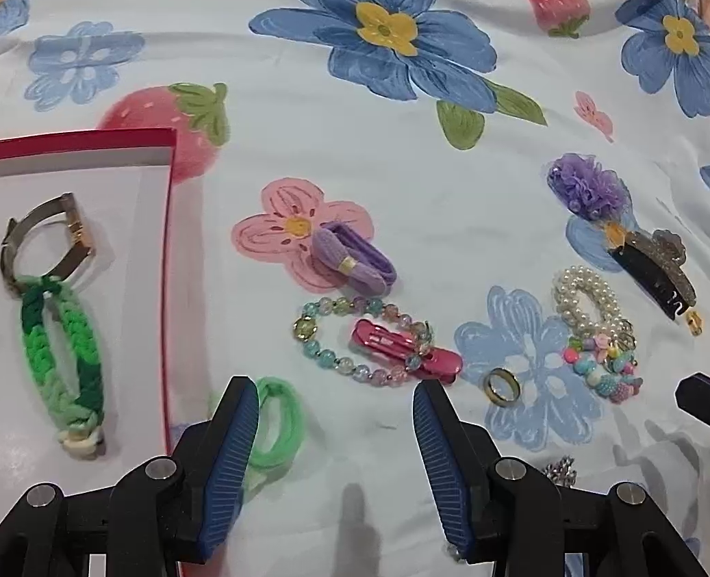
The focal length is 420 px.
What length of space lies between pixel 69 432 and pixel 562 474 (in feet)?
0.80

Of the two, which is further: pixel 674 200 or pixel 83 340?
pixel 674 200

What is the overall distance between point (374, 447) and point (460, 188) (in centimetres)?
20.0

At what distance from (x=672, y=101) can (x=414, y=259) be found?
0.59 m

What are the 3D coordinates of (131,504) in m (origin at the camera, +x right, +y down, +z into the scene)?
(-0.041, 0.040, 0.062)

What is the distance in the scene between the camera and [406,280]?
0.24 meters

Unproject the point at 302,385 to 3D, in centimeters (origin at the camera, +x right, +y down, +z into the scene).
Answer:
(-2.4, 4.6, 19.4)

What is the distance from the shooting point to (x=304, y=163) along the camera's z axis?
0.27 m

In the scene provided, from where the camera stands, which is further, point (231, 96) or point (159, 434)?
point (231, 96)

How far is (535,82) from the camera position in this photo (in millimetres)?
457

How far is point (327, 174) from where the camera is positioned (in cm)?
27.3

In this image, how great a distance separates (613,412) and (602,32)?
0.57 m

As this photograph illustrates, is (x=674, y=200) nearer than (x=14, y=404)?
No

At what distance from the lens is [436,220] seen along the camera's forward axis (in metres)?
0.28

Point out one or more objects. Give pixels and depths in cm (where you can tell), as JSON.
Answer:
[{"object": "flowery bedsheet", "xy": [287, 126], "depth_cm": 28.5}, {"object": "watch", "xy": [47, 243], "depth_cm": 19.5}, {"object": "red tray", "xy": [160, 240], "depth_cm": 21.9}, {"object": "green braided bracelet", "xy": [64, 359]}]

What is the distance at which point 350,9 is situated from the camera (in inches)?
15.04

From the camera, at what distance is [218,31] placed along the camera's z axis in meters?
0.31

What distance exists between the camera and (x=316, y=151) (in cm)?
28.0
